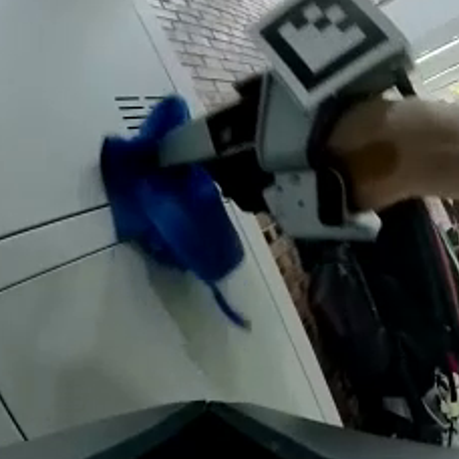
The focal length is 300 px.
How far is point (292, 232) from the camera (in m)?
0.195
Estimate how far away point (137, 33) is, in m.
0.309
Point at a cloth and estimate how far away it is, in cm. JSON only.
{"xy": [168, 206], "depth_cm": 23.2}
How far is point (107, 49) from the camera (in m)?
0.274
